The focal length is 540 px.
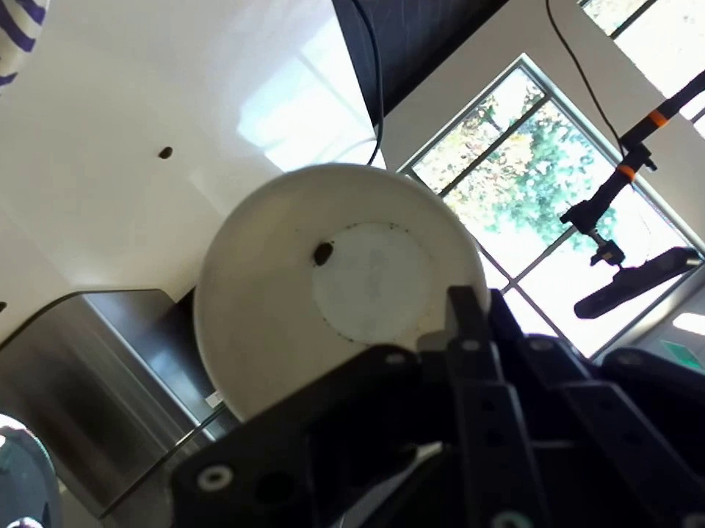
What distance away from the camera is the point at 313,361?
0.656 ft

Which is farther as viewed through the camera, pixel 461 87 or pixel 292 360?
pixel 461 87

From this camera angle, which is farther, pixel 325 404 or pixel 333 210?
pixel 333 210

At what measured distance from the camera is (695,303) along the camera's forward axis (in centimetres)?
347.8

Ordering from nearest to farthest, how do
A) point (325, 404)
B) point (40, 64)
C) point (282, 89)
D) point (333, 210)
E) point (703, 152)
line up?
point (325, 404)
point (333, 210)
point (40, 64)
point (282, 89)
point (703, 152)

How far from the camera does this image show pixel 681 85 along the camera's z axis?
137.09 inches

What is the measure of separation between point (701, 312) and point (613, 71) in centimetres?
166.8

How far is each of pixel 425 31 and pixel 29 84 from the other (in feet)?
10.941

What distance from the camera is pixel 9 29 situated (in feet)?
0.610

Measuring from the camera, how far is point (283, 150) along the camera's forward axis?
23.46 inches

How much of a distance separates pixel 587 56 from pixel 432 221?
153.63 inches

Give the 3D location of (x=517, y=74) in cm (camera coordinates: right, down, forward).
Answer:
(117.7, -135.5, 380.4)

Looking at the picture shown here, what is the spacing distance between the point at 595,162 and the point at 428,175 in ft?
3.877

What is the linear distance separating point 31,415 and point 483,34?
3802 millimetres

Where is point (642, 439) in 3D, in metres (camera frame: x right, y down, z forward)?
(0.047, 0.029, 0.086)

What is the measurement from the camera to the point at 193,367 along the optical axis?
56.8 cm

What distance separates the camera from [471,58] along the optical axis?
12.100 feet

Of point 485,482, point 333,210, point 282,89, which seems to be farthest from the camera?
point 282,89

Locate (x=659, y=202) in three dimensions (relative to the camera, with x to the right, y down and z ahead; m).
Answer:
(2.096, -0.425, 3.605)

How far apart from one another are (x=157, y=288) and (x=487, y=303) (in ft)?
1.895

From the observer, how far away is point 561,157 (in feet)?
12.489

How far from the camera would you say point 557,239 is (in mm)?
3841

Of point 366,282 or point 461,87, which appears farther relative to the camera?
point 461,87
